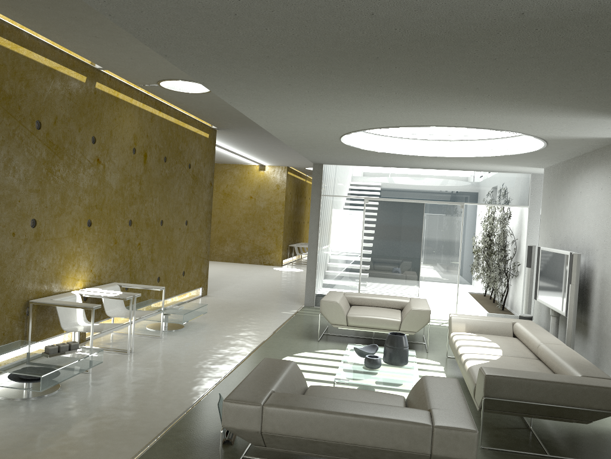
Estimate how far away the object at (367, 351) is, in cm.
578.0
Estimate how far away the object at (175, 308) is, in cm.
736.6
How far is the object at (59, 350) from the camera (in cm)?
485.4
